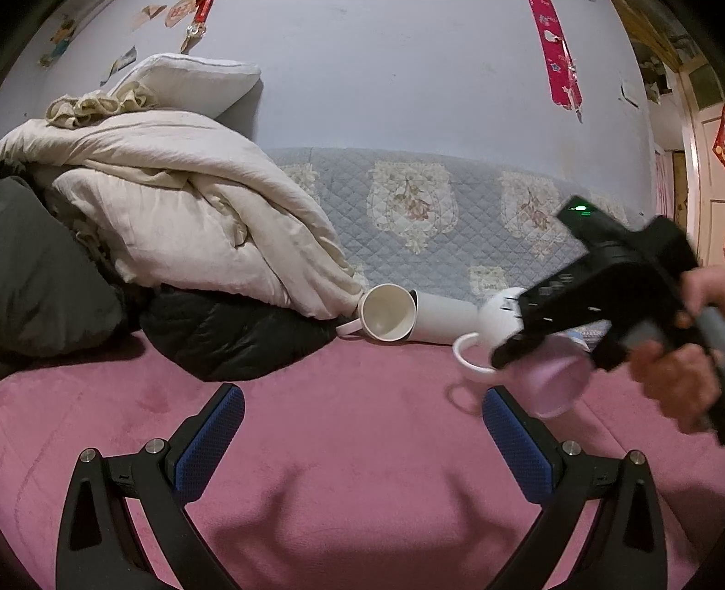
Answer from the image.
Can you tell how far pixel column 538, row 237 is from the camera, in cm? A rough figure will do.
Around 54 cm.
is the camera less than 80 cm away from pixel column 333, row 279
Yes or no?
Yes.
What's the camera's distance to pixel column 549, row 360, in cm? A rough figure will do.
Around 16 cm.
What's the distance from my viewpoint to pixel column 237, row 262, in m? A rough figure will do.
Around 0.27 m.
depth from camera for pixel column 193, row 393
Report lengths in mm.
Around 244 mm.
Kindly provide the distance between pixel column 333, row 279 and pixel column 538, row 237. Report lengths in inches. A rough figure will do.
Around 19 in.
